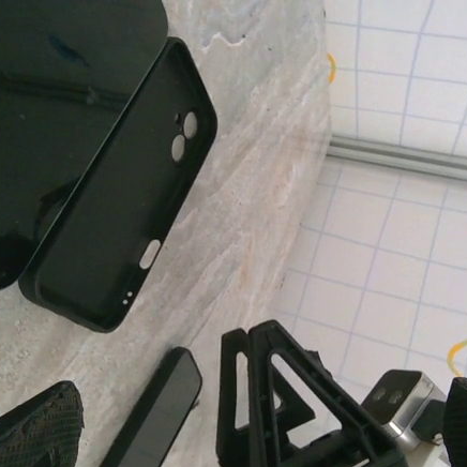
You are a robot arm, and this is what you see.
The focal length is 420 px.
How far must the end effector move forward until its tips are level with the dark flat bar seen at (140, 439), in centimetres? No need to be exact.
Approximately 13 cm

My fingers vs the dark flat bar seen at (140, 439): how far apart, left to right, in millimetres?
Left by 82 mm

